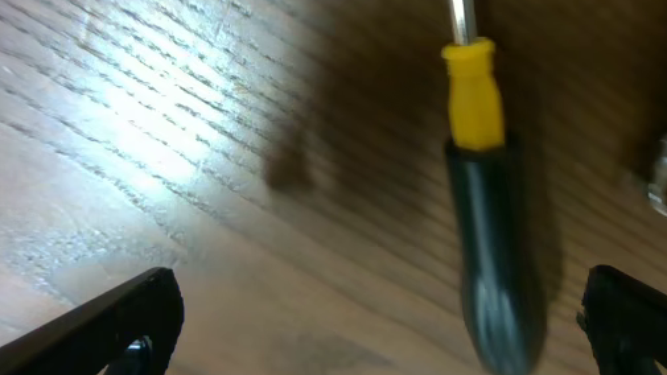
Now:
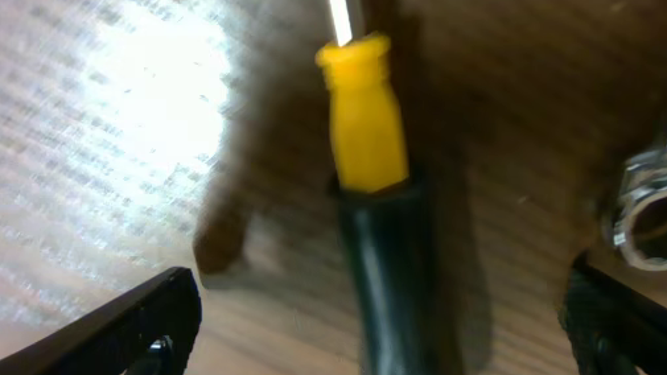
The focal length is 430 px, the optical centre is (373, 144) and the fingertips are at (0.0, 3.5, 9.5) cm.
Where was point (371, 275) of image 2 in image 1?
[477, 214]
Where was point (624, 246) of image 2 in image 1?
[656, 199]
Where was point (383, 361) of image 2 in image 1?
[483, 280]
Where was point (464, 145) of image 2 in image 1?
[540, 123]
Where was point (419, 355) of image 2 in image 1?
[509, 278]
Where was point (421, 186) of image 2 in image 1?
[517, 149]
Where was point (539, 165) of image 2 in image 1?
[594, 140]
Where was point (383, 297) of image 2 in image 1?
[485, 232]
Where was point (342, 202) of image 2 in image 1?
[454, 156]
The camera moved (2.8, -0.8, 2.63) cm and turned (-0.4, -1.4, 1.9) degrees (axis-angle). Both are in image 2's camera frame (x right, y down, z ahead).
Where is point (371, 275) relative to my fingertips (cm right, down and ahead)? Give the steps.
Match in image 1: (477, 214)
Lens distortion: small
Corrected for the turn = (477, 214) rotated by (0.4, 1.4, -1.9) degrees = (490, 208)
Parallax in x = 490 - 371 = 119 px
Pixels from centre = 490 - 373 = 117 px
Depth = (focal length * move right - pixels from centre * move ahead) / parallax = (430 * 2.8 - 117 * 2.63) / 119 = (1204 - 307.71) / 119 = 896.29 / 119 = 7.5 cm
Right of the camera = (x - centre x) * depth / focal length = (371 - 373) * 7.5 / 430 = 0.0 cm
Down from the camera = (y - centre y) * depth / focal length = (275 - 144) * 7.5 / 430 = 2.3 cm
From the fingertips = (right, down, depth) - fingertips = (0.0, 2.3, 7.5) - (0.0, 3.5, 9.5) = (0.0, -1.2, -2.0) cm
Between the fingers? no
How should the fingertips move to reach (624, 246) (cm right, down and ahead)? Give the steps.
Match in image 1: (656, 199)
Lens distortion: small
Corrected for the turn = (656, 199) rotated by (0.4, 1.4, -1.9) degrees = (673, 187)
Parallax in y = 187 - 246 = -59 px
Pixels from centre = 187 - 144 = 43 px
Depth = (focal length * move down - pixels from centre * move ahead) / parallax = (430 * (-0.8) - 43 * 2.63) / (-59) = (-344 - 113.09) / (-59) = -457.09 / (-59) = 7.7 cm
Right of the camera = (x - centre x) * depth / focal length = (624 - 373) * 7.7 / 430 = 4.5 cm
Down from the camera = (y - centre y) * depth / focal length = (246 - 144) * 7.7 / 430 = 1.8 cm
From the fingertips = (right, down, depth) - fingertips = (4.5, 1.8, 7.7) - (0.0, 3.5, 9.5) = (4.5, -1.7, -1.8) cm
Between the fingers? no
